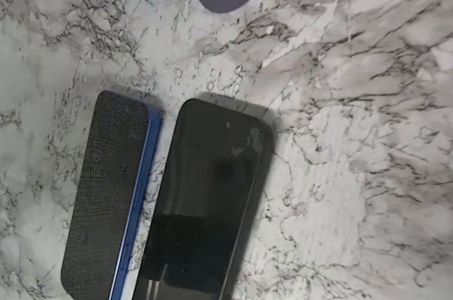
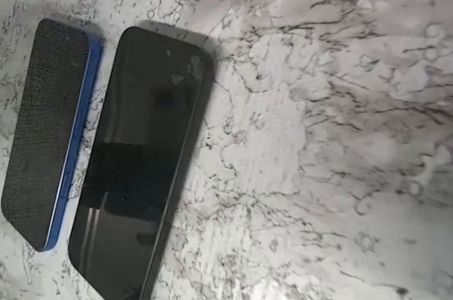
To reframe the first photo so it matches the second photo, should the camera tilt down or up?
down
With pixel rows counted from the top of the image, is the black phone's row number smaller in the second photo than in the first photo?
yes
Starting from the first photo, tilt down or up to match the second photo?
down
